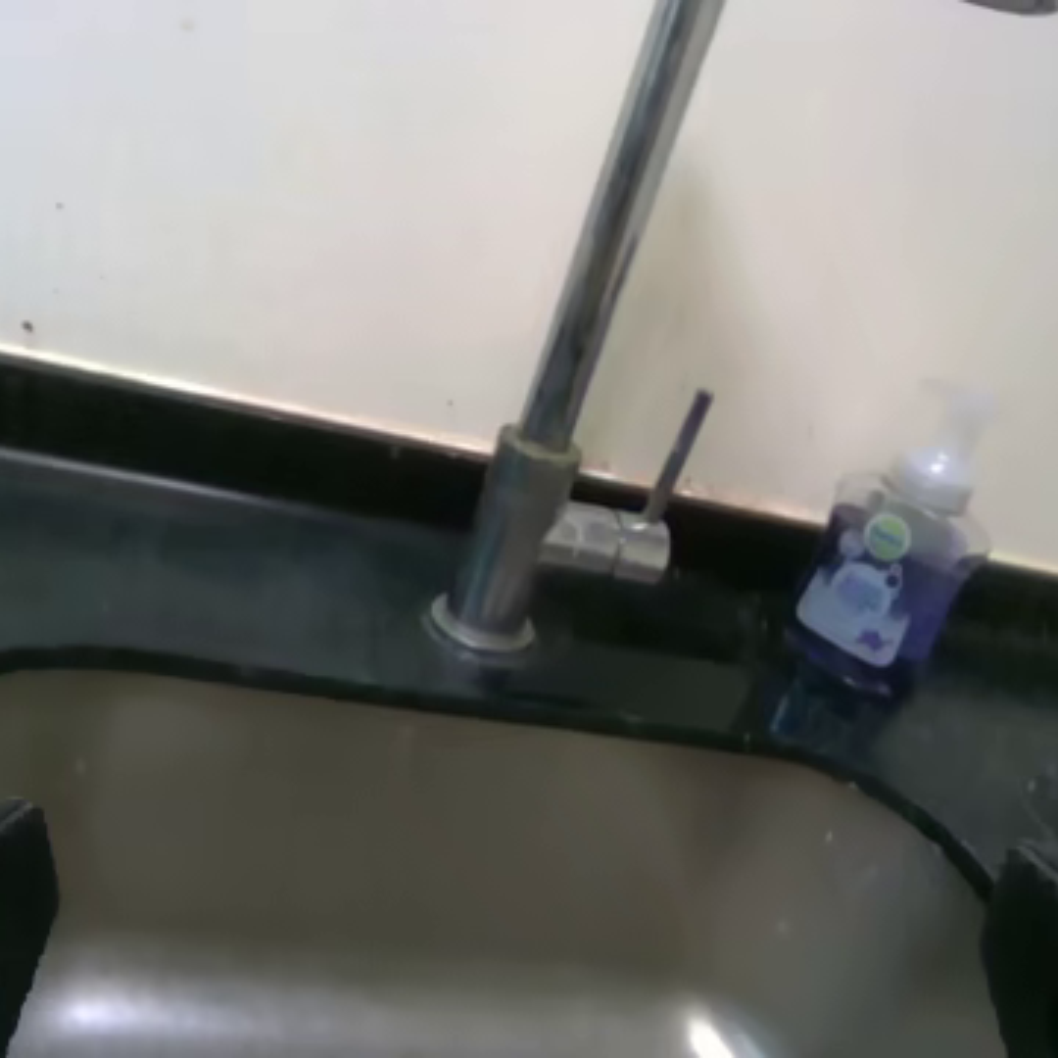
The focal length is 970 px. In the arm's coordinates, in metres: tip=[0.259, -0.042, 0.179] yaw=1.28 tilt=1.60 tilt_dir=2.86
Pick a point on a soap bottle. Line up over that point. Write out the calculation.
Soap bottle: at (906, 542)
Spot straight below the gripper: below the image
Offset right in the image ~ 0.215 m
Offset up in the image ~ 0.353 m
Image right, in the arm's axes = (cos(yaw), sin(yaw)) = (cos(1.28), sin(1.28)) = (0.287, 0.958)
Image up, in the arm's axes = (-sin(yaw), cos(yaw)) = (-0.958, 0.287)
Move = offset right * image right + offset up * image up = 0.215 * (0.287, 0.958) + 0.353 * (-0.958, 0.287) = (-0.276, 0.307) m
New position = tip + move = (0.259, -0.042) + (-0.276, 0.307) = (-0.017, 0.265) m
Distance to move = sqrt((-0.276)**2 + 0.307**2) = 0.413 m
Lined up already (within 0.02 m)? 0.413 >= 0.02, so no
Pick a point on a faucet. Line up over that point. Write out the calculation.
Faucet: at (533, 530)
Spot straight below the gripper: below the image
Offset right in the image ~ 0.025 m
Offset up in the image ~ 0.278 m
Image right, in the arm's axes = (cos(yaw), sin(yaw)) = (cos(1.28), sin(1.28)) = (0.287, 0.958)
Image up, in the arm's axes = (-sin(yaw), cos(yaw)) = (-0.958, 0.287)
Move = offset right * image right + offset up * image up = 0.025 * (0.287, 0.958) + 0.278 * (-0.958, 0.287) = (-0.259, 0.104) m
New position = tip + move = (0.259, -0.042) + (-0.259, 0.104) = (0.000, 0.062) m
Distance to move = sqrt((-0.259)**2 + 0.104**2) = 0.279 m
Lined up already (within 0.02 m)? 0.279 >= 0.02, so no
